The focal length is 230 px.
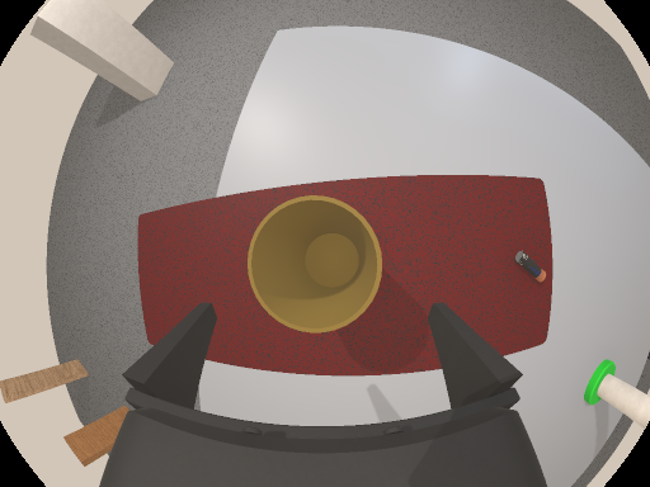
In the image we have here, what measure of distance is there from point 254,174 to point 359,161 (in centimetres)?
12.4

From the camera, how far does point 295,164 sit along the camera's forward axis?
250mm

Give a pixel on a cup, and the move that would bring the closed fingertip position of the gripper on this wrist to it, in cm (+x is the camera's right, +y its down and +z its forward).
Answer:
[315,264], offset (-0.9, -1.2, 13.5)

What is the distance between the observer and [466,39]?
83.4cm

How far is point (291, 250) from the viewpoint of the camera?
204 mm

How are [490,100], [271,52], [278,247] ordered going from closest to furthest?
[278,247] → [490,100] → [271,52]

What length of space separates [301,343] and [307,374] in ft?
0.138

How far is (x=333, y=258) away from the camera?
234 millimetres

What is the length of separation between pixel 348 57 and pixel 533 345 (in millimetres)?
459

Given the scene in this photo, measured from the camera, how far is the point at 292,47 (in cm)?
26.1

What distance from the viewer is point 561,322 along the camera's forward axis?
181 mm

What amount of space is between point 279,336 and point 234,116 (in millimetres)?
1207

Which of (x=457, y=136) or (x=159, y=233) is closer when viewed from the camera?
(x=457, y=136)

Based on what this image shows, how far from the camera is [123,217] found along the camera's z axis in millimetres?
1180

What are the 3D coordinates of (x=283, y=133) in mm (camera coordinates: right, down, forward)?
(-50, -133, 254)

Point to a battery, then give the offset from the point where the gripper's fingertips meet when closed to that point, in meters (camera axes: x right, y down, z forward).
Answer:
(530, 265), offset (0.232, -0.008, 0.084)

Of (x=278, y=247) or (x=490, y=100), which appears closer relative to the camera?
(x=278, y=247)

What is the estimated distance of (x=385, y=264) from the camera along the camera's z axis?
0.229m

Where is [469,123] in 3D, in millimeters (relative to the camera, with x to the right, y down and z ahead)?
(176, -147, 216)
